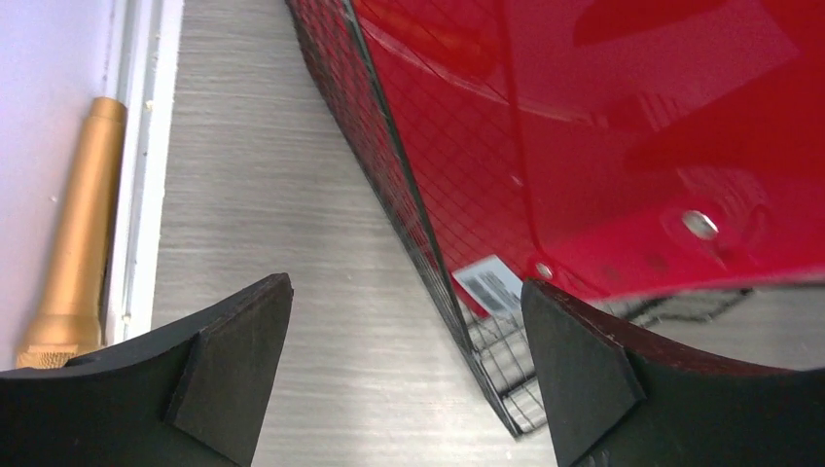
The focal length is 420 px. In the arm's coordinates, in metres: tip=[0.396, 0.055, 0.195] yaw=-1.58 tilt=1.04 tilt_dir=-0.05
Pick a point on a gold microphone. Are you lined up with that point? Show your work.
Gold microphone: pixel (61, 338)
Where the gripper would land if lowered vertically: (392, 296)
Gap right in the picture ≈ -0.228 m
Gap up in the picture ≈ -0.028 m
Picture right, in the arm's axes = (cos(yaw), sin(yaw)) = (cos(-1.58), sin(-1.58)) = (-0.009, -1.000)
Picture up, in the arm's axes = (-sin(yaw), cos(yaw)) = (1.000, -0.009)
Move = gap right × picture right + gap up × picture up = -0.228 × (-0.009, -1.000) + (-0.028) × (1.000, -0.009) = (-0.026, 0.228) m
Goal = tip + move = (0.396, 0.055) + (-0.026, 0.228) = (0.370, 0.283) m
Length of the move = √((-0.026)² + 0.228²) = 0.229 m
Lined up (within 0.02 m)? 0.229 ≥ 0.02, so no
